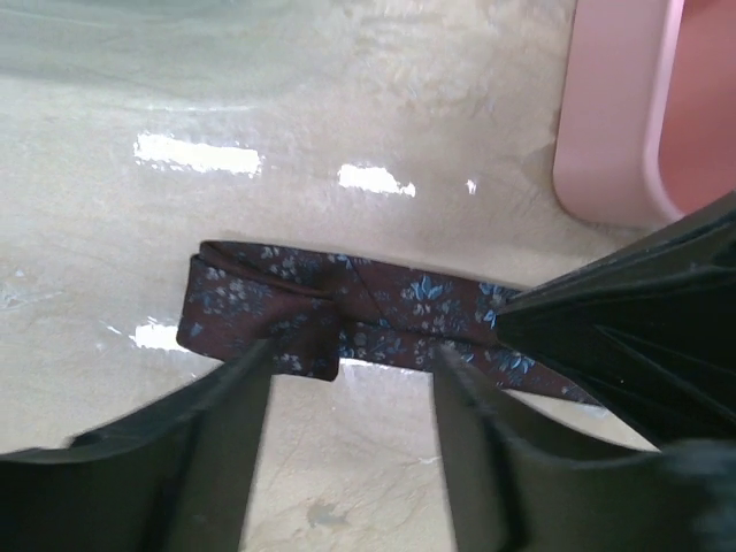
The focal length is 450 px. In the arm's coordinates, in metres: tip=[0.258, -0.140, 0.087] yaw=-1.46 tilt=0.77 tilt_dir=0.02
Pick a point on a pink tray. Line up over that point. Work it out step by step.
Pink tray: pixel (645, 155)
Going straight down, the gripper lands at: (345, 326)
Error right in the image: about 0.099 m
Error up in the image: about 0.066 m
Image right, in the arm's axes = (cos(yaw), sin(yaw)) = (cos(-1.46), sin(-1.46)) = (0.111, -0.994)
Image up, in the arm's axes = (-sin(yaw), cos(yaw)) = (0.994, 0.111)
Move = error right * image right + error up * image up = 0.099 * (0.111, -0.994) + 0.066 * (0.994, 0.111) = (0.077, -0.091) m
New position = tip + move = (0.258, -0.140) + (0.077, -0.091) = (0.335, -0.231) m
Distance to move = sqrt(0.077^2 + (-0.091)^2) = 0.119 m
Lined up before moving (within 0.02 m)? 0.119 >= 0.02, so no
